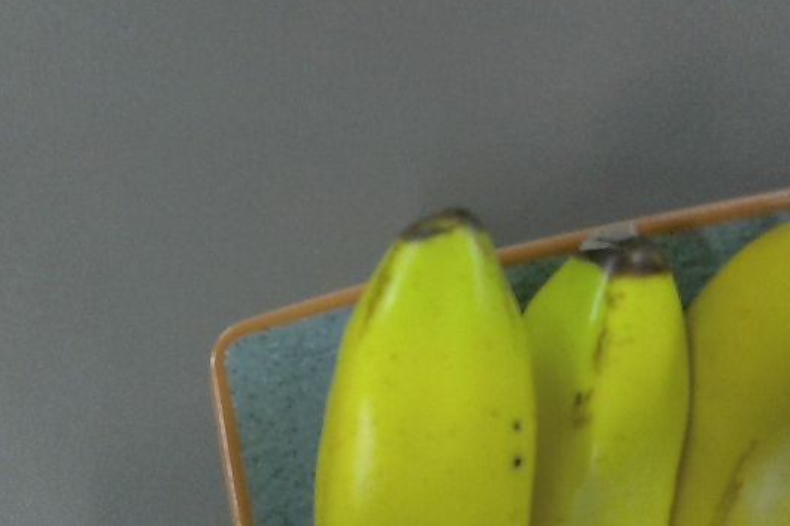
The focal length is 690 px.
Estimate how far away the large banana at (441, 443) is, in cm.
10.6
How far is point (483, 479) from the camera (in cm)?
10.0
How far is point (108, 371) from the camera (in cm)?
21.9
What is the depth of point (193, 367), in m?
0.218
